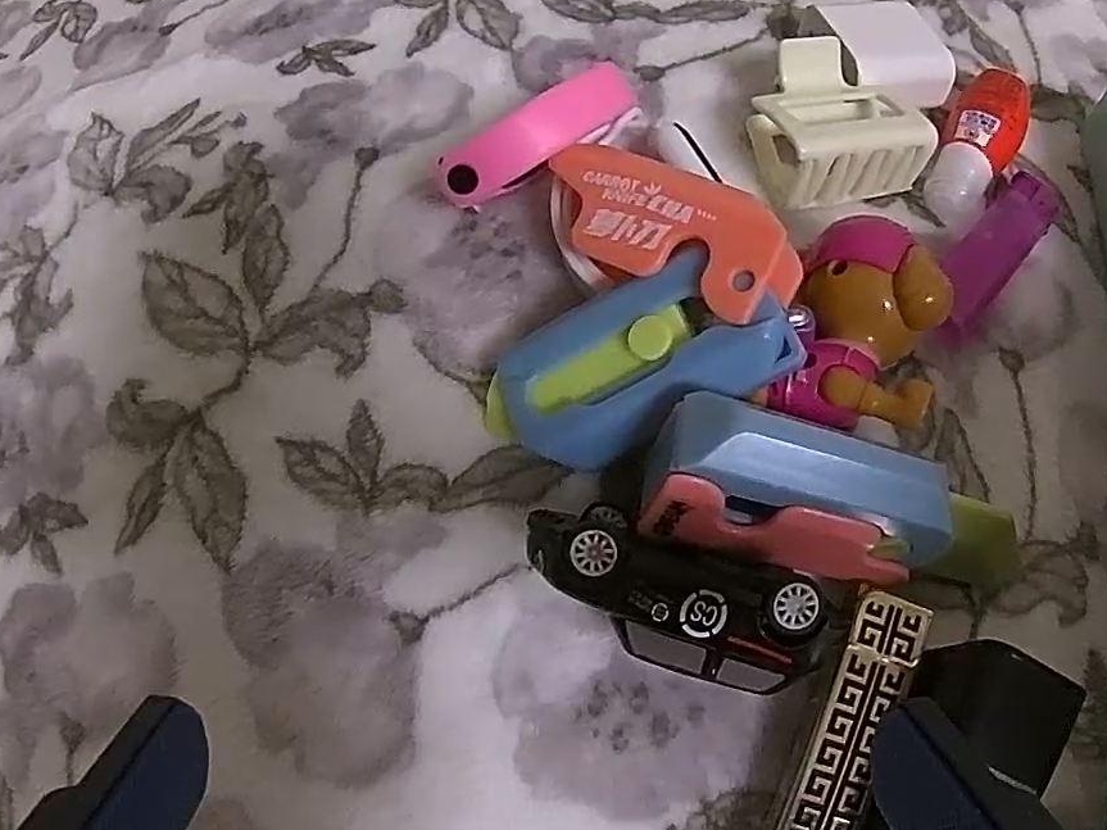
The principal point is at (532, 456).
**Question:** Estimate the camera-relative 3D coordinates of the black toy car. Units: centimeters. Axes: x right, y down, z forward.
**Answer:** [3.8, 2.9, 15.9]

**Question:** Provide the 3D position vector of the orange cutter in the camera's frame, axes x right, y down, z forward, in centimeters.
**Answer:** [2.5, -6.4, 17.9]

